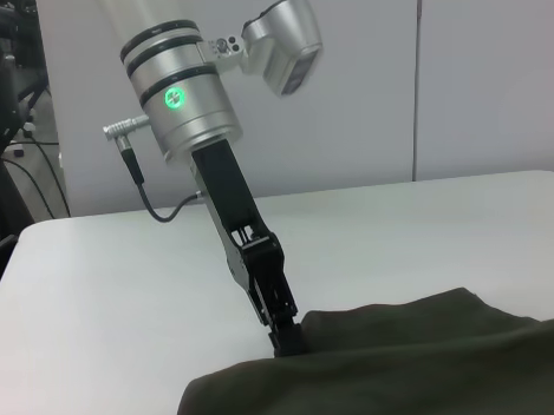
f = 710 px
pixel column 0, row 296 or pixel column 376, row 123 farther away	Pixel column 376, row 123
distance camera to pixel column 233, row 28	75.0 centimetres
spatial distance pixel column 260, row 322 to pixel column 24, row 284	21.8 centimetres
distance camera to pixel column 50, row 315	56.2 centimetres
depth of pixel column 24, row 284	61.1 centimetres
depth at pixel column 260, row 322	53.8 centimetres
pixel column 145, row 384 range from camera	47.2 centimetres
